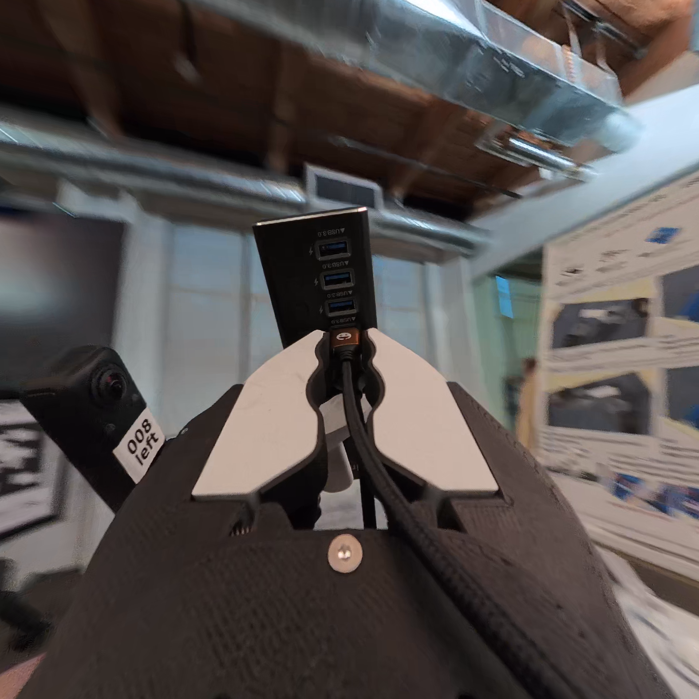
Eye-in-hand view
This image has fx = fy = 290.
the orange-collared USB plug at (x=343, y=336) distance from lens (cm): 14
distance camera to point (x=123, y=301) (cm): 249
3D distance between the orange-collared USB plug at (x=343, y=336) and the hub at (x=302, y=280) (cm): 3
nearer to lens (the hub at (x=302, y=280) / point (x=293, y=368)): point (x=293, y=368)
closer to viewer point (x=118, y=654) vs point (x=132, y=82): point (x=118, y=654)
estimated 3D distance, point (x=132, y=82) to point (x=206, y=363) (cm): 224
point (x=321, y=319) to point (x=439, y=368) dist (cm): 368
